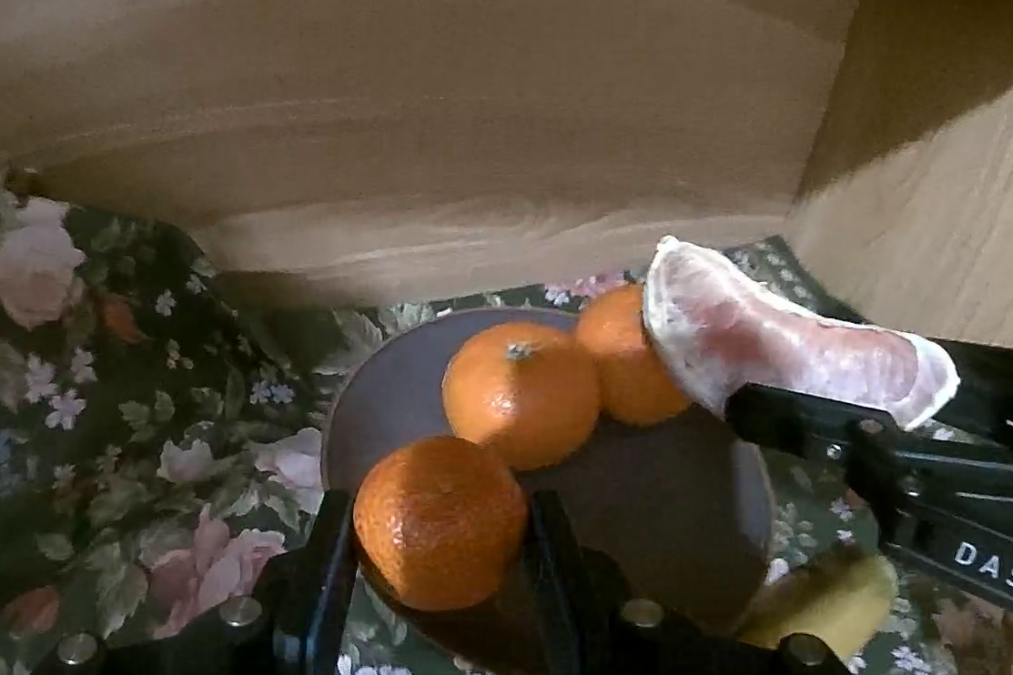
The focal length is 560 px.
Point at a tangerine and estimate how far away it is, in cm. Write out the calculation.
Position in the image: (521, 390)
Opposite edges: (458, 351), (591, 431)
Apparent size = sqrt((591 - 458)^2 + (431 - 351)^2) = 155 px
Physical size: about 6.2 cm
Distance from the camera = focal length * physical size / apparent size = 560 * 6.2 / 155 = 22.4 cm
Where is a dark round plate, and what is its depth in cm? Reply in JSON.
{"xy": [673, 498], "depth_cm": 22.4}
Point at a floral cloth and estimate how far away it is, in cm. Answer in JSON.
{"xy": [0, 423], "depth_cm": 13.9}
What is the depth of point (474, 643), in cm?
16.0
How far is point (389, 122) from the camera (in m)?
0.25
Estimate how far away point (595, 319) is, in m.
0.24
